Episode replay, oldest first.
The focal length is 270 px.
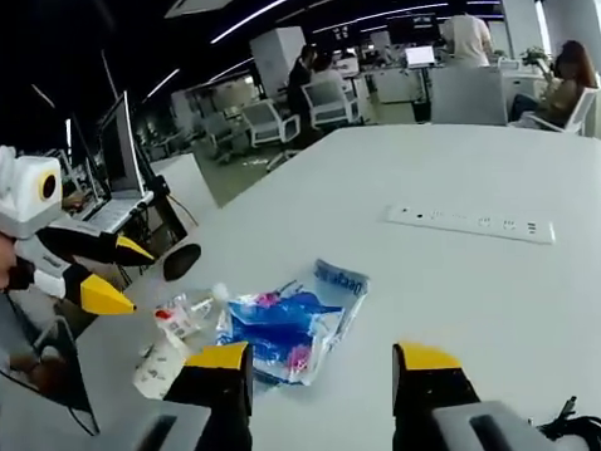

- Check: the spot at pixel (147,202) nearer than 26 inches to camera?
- Yes
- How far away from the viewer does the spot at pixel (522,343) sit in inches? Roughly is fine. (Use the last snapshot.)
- About 7 inches from the camera.
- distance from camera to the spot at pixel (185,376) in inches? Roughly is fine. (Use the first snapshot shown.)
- About 3 inches.
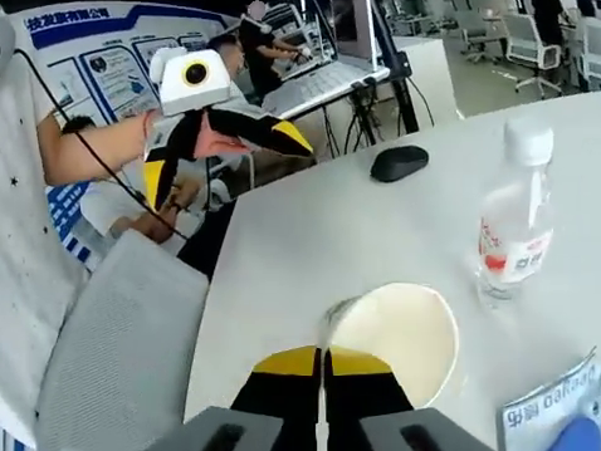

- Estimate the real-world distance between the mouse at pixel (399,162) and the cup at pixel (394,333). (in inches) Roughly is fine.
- Roughly 13 inches in a straight line.
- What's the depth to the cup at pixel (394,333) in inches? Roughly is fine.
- It's roughly 4 inches from the lens.
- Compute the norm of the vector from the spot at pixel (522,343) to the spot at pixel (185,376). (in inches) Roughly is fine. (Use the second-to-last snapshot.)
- I'd say 11 inches.
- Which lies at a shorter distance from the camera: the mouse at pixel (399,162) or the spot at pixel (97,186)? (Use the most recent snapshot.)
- Going with the mouse at pixel (399,162).
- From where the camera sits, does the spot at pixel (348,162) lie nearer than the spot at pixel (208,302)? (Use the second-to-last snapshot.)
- No
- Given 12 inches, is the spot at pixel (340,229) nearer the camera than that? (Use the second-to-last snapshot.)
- No
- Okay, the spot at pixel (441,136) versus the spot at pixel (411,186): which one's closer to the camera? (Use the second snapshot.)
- The spot at pixel (411,186), I think.
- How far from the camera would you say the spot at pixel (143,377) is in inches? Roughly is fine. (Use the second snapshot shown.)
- The camera is 10 inches from the spot at pixel (143,377).
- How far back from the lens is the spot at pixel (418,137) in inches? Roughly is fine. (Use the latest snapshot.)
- It's roughly 18 inches from the lens.
